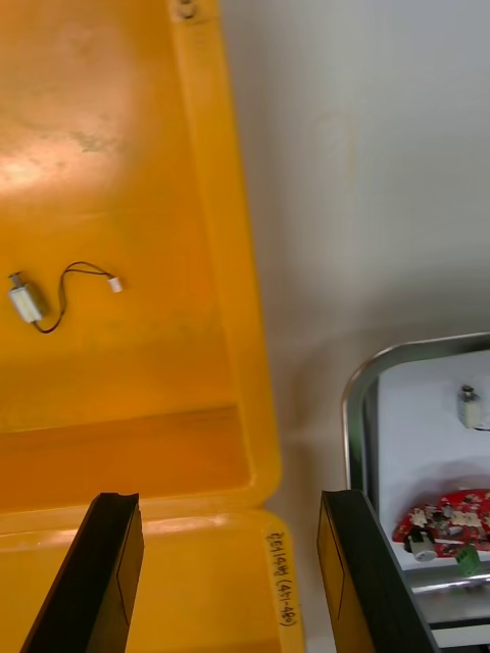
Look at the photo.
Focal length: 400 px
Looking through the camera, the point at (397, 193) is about 21.1 cm away.
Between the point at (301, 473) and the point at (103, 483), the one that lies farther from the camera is the point at (301, 473).
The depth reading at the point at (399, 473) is 28.3 cm.
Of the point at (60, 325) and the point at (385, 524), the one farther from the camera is the point at (385, 524).
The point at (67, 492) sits 22.0 cm from the camera.
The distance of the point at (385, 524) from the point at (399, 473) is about 5.1 cm.
